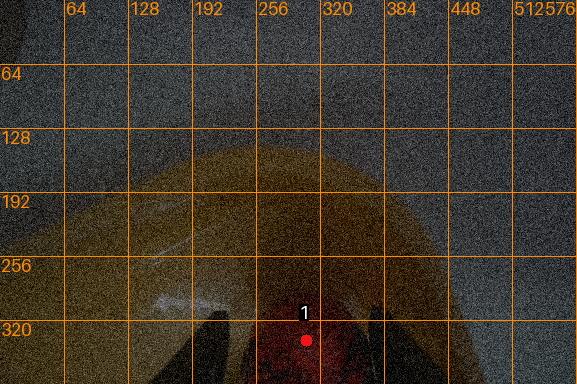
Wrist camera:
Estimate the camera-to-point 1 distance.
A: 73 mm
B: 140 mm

A

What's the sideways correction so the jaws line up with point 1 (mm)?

right: 6 mm

